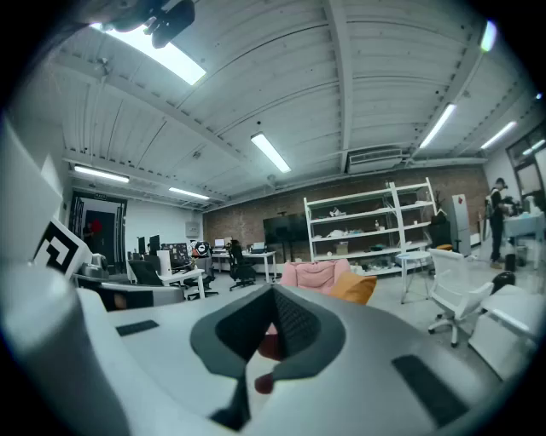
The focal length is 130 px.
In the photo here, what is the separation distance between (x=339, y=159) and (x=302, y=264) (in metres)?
2.875

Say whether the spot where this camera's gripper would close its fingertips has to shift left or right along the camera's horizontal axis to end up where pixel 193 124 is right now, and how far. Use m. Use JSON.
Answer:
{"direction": "left", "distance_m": 1.133}

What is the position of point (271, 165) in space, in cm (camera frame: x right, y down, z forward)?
(-7.1, -135.9, 299.9)

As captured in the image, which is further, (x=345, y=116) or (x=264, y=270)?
(x=264, y=270)

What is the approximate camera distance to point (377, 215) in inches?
106.60

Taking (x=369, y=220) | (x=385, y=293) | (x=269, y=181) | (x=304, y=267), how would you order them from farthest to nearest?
1. (x=269, y=181)
2. (x=369, y=220)
3. (x=385, y=293)
4. (x=304, y=267)

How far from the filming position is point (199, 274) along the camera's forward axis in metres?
1.591

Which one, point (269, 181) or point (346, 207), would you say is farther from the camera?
point (269, 181)

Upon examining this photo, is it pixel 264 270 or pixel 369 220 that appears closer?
pixel 369 220

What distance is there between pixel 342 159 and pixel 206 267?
3.685 meters

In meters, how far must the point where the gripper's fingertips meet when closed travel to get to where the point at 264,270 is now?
3.978

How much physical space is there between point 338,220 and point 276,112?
273.5 cm

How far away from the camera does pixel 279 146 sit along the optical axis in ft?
7.653

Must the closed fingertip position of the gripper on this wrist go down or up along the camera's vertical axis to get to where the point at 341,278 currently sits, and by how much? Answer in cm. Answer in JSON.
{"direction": "down", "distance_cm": 37.6}

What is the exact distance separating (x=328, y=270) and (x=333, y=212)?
2071 millimetres

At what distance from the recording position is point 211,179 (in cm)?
324.1

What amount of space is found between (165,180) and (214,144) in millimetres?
2037

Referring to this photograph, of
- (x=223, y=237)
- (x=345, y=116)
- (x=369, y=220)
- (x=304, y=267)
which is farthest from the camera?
(x=223, y=237)

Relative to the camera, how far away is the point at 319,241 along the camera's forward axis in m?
3.278

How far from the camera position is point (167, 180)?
2.685 meters

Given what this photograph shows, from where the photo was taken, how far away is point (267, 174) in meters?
3.311

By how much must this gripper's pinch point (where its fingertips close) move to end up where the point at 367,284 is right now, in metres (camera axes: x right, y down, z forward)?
(0.522, 0.302, 0.478)

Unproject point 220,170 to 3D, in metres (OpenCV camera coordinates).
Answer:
(-1.319, -1.234, 2.894)

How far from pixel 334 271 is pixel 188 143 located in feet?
9.368

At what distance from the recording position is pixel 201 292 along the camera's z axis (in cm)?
158.3

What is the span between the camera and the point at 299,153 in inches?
102.34

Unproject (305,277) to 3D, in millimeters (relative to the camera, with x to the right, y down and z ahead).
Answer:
(297, 535, 1156)
